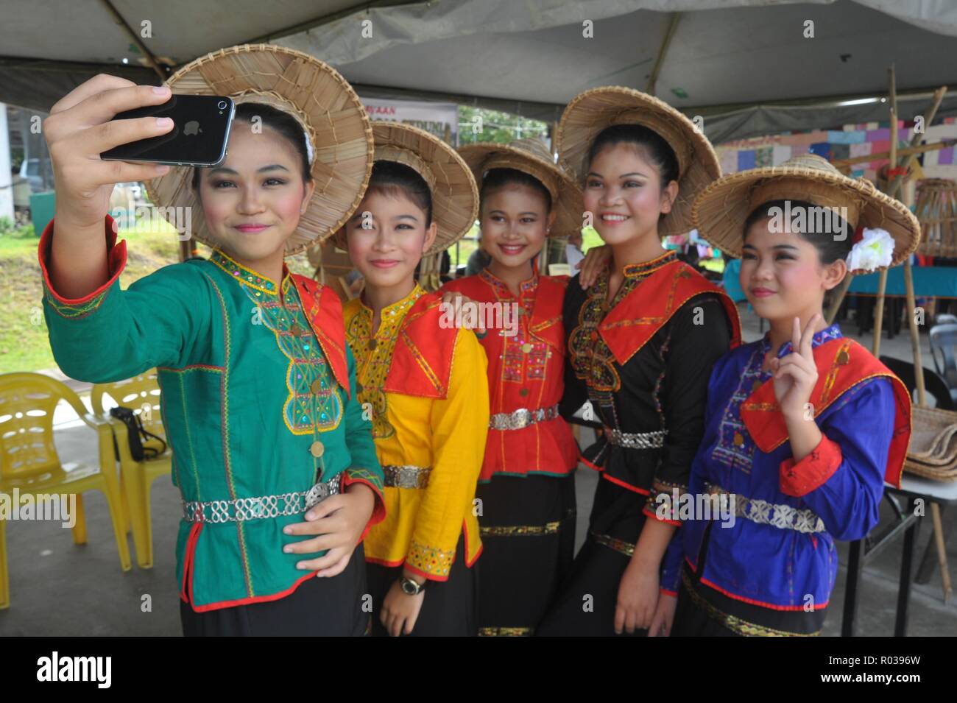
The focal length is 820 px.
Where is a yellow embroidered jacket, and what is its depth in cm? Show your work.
Position in the image: (423, 431)
Edge pixels: (411, 293), (437, 580)
Apparent span = sqrt((437 - 411)^2 + (580 - 293)^2) = 288 px
True span ≈ 44.5 cm
Distance from the camera = focal length * true span / apparent span = 820 * 44.5 / 288 = 126.7 cm
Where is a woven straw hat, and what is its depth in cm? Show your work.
Position in the image: (300, 101)
Edge pixels: (188, 63), (364, 185)
Apparent span = sqrt((364 - 188)^2 + (185 - 63)^2) = 214 px
True span ≈ 28.8 cm
Distance from the camera = focal length * true span / apparent span = 820 * 28.8 / 214 = 110.4 cm
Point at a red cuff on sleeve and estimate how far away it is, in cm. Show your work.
Position in the image: (111, 255)
Edge pixels: (42, 272), (125, 252)
Apparent span = sqrt((125 - 42)^2 + (272 - 252)^2) = 85 px
True span ≈ 8.0 cm
Distance from the camera = focal length * true span / apparent span = 820 * 8.0 / 85 = 77.2 cm
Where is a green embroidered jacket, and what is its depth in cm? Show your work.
Position in the image: (229, 400)
Edge pixels: (108, 216), (312, 575)
Apparent span = sqrt((312 - 108)^2 + (575 - 216)^2) = 413 px
True span ≈ 48.7 cm
Distance from the camera = focal length * true span / apparent span = 820 * 48.7 / 413 = 96.7 cm
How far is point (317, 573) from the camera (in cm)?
101.4
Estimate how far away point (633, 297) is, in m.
1.365
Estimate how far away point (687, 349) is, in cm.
130.4
